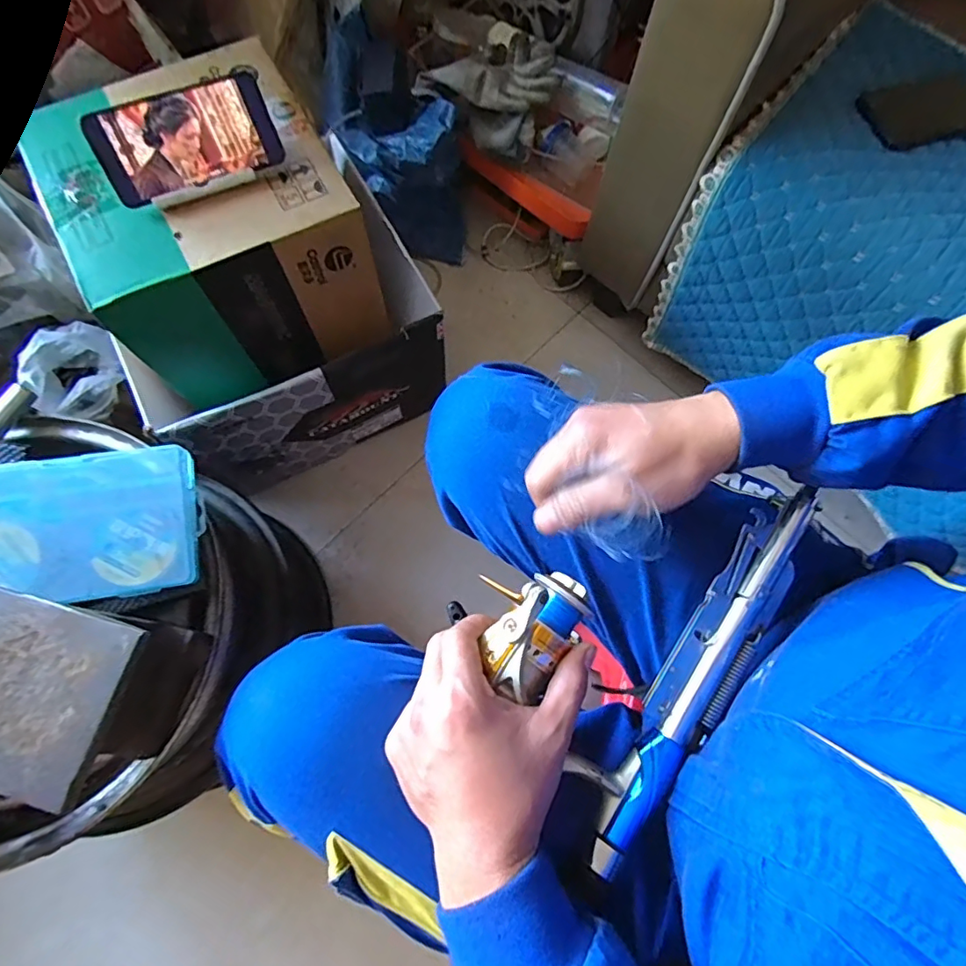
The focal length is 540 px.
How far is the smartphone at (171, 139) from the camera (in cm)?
51.2
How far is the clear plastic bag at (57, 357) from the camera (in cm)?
69.4
